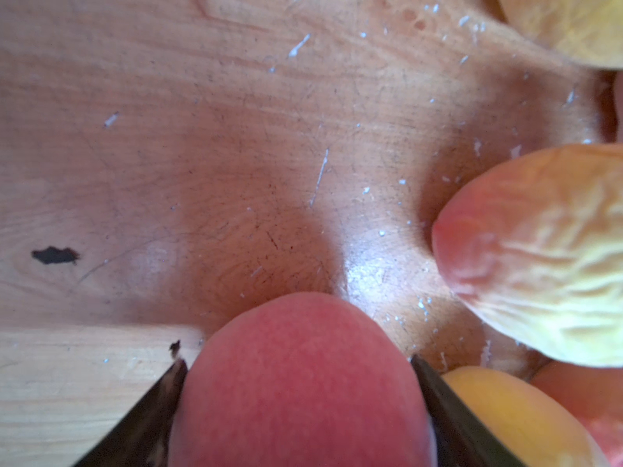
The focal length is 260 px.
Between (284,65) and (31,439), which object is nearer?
(284,65)

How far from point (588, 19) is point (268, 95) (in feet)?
0.28

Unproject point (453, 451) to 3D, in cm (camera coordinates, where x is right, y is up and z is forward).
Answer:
(3.1, -4.6, 6.3)

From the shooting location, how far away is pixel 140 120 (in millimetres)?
81

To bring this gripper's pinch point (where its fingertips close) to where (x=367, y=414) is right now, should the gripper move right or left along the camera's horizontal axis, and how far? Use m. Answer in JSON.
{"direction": "right", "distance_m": 0.020}

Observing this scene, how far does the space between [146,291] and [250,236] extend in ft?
0.15

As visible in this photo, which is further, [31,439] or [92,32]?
[31,439]

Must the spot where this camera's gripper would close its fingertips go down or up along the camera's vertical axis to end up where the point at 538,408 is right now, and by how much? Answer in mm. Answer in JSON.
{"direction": "down", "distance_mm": 20}

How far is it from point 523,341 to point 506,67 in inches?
3.81

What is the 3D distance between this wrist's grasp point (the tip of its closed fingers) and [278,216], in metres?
0.06

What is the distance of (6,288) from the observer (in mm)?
86

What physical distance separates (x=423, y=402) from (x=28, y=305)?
138 mm

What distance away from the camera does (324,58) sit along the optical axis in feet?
0.29

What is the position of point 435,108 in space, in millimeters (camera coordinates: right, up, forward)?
(48, 46, 106)

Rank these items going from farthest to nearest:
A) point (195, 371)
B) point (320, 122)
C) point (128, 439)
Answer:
point (320, 122) → point (195, 371) → point (128, 439)

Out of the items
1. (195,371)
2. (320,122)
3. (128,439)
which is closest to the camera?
(128,439)

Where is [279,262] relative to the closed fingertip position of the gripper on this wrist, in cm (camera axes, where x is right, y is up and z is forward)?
(-0.6, 3.6, 1.5)

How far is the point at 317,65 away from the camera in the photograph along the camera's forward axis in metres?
0.09

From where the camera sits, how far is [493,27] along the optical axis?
0.10 m

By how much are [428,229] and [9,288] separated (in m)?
0.17

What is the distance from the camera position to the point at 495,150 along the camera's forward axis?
0.12 m

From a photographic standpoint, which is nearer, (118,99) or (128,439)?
(128,439)

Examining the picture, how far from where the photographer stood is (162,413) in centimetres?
6.4

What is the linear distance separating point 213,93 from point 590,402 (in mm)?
223

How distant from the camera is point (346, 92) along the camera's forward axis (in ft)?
0.31

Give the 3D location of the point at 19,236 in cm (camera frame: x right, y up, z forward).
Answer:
(-10.1, -0.1, 8.2)

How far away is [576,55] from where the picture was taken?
0.08 m
